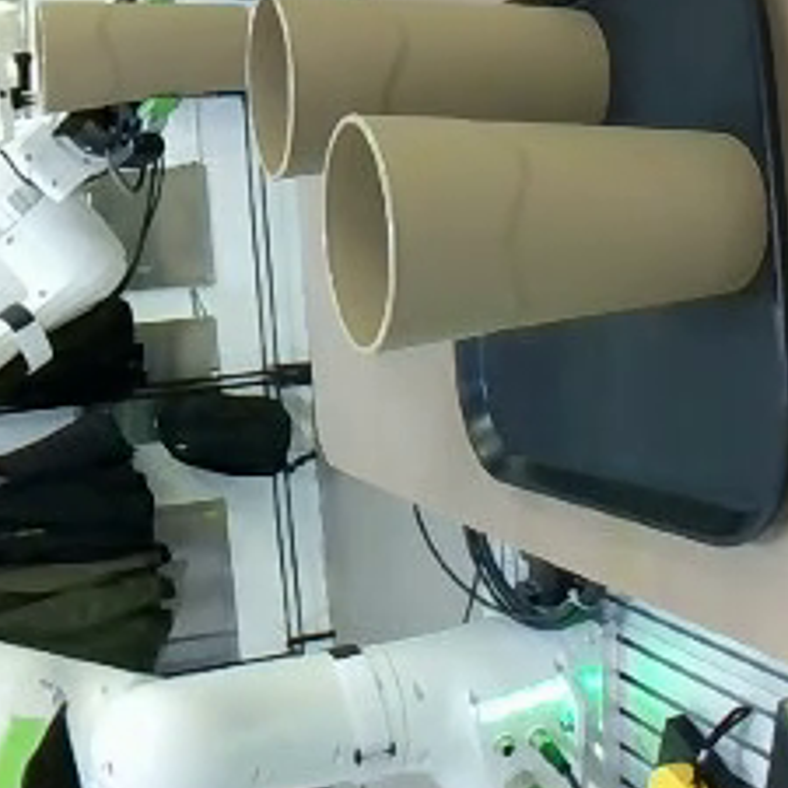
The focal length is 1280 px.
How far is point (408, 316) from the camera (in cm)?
43.2
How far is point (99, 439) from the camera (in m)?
4.026
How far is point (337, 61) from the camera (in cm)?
54.2
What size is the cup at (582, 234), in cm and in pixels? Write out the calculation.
Real size ≈ 17.3 cm
Edge pixels: (323, 234), (765, 234)
Size in the image = 765 − 323 = 442 px
